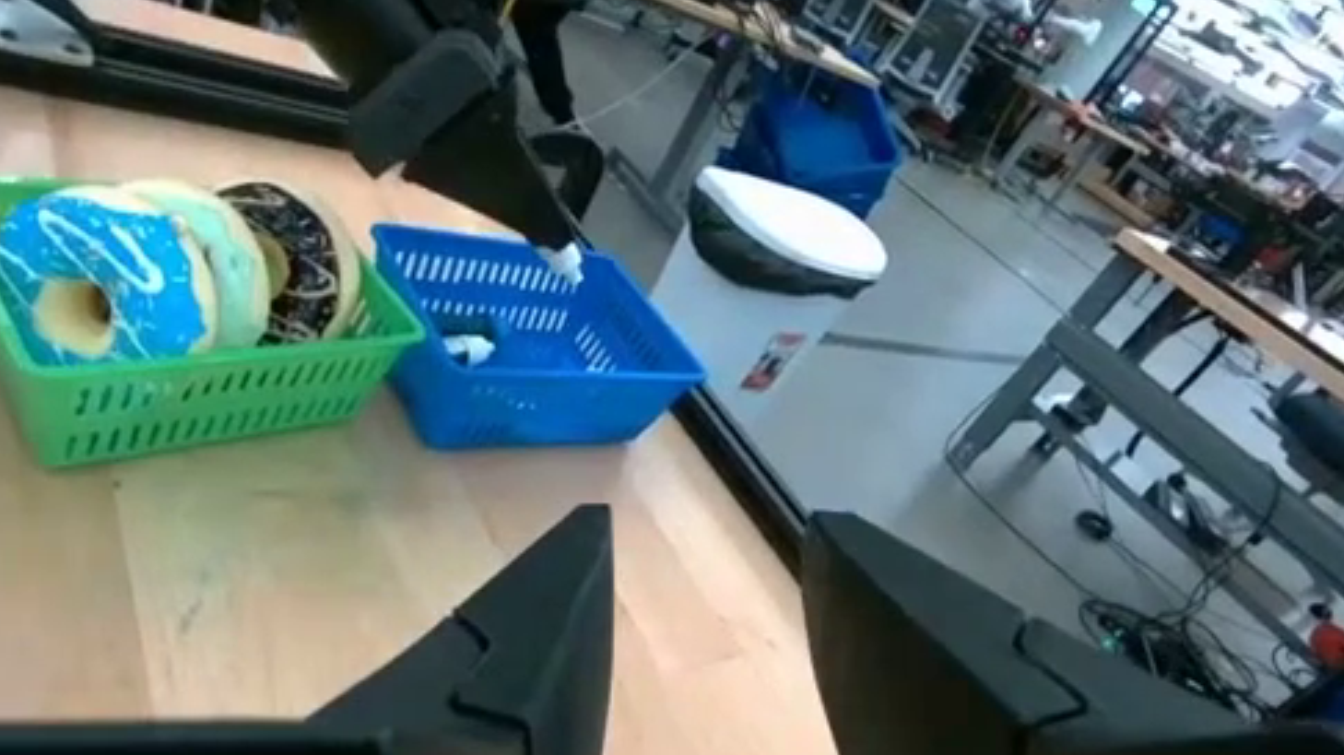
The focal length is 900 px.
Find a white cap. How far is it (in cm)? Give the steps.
Pixel: (789, 217)
Edges: (698, 182), (886, 263)
Span in pixels = sqrt((886 - 698)**2 + (263 - 182)**2) = 205 px
Real span ~ 41.2 cm
Distance = focal length * real span / span in pixels = 900 * 41.2 / 205 = 180.9 cm
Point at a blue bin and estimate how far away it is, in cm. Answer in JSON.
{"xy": [452, 269], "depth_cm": 46.7}
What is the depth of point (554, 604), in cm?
7.7
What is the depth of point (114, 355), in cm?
30.6
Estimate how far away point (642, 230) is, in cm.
297.7
